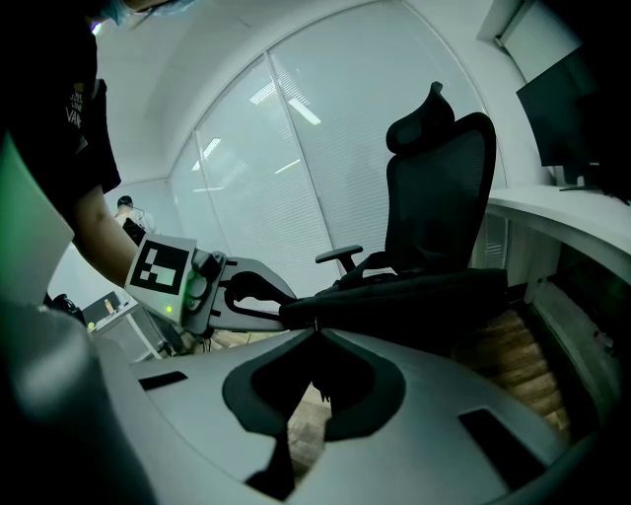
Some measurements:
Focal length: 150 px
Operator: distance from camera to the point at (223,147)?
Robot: 113.0cm
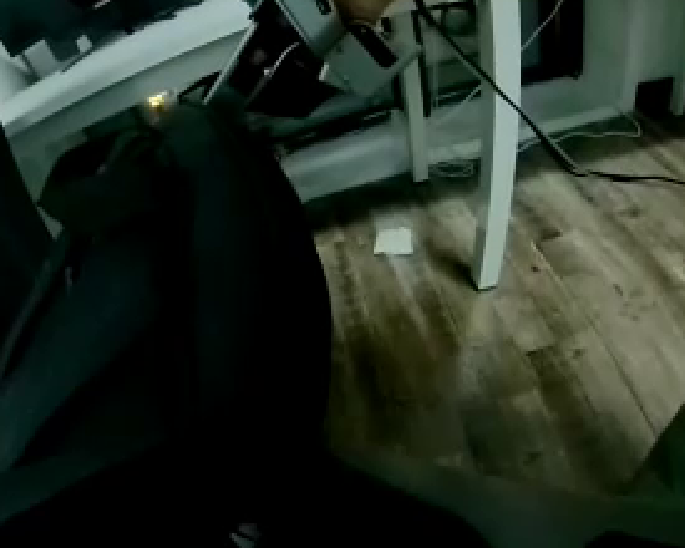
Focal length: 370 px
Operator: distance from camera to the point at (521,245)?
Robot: 116.1cm
